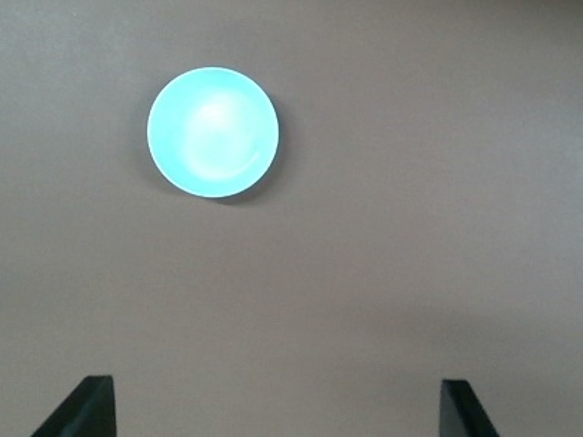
Relative to the camera, the spot at pixel 117,193 sits at a depth of 55.7cm.
The real-world distance between the blue bowl near 213,132 and the spot at pixel 177,387 is approximately 26.1cm.
The blue bowl near 213,132 is at a depth of 54.2cm.
